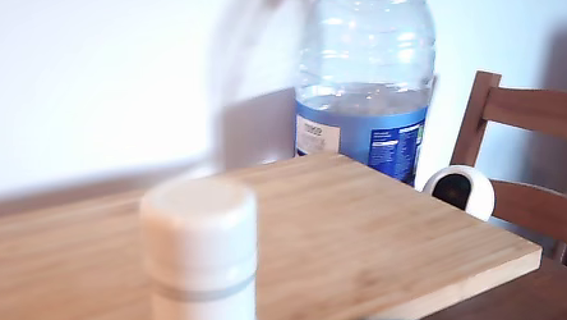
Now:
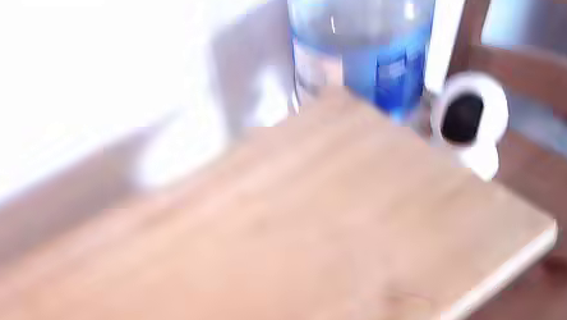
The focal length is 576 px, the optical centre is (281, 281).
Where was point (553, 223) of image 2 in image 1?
[539, 249]
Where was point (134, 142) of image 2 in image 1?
[133, 172]
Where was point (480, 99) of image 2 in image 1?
[469, 179]
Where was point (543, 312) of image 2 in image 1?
out of view
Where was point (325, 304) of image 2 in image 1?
[292, 278]
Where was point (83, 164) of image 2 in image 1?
[78, 178]
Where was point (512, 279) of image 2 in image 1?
out of view
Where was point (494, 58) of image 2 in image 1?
hidden
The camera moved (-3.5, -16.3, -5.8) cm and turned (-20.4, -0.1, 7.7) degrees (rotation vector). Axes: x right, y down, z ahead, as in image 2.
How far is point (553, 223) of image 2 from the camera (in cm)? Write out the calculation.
Match in image 1: (539, 249)
Lens distortion: small
Without the rotation = (539, 249) rotated by (20.4, 0.1, -7.7) degrees = (544, -10)
Parallax in y = -10 - 223 = -233 px
Pixels from centre = -10 - 281 = -291 px
Depth = (focal length · move down - pixels from centre · move ahead) / parallax = (576 · (-16.3) - (-291) · (-5.8)) / (-233) = (-9388.8 - 1687.8) / (-233) = -11076.6 / (-233) = 47.5 cm
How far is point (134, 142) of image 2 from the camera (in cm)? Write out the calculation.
Match in image 1: (133, 172)
Lens distortion: small
Without the rotation = (133, 172) rotated by (20.4, 0.1, -7.7) degrees = (83, -40)
Parallax in y = -40 - 142 = -182 px
Pixels from centre = -40 - 281 = -321 px
Depth = (focal length · move down - pixels from centre · move ahead) / parallax = (576 · (-16.3) - (-321) · (-5.8)) / (-182) = (-9388.8 - 1861.8) / (-182) = -11250.6 / (-182) = 61.8 cm
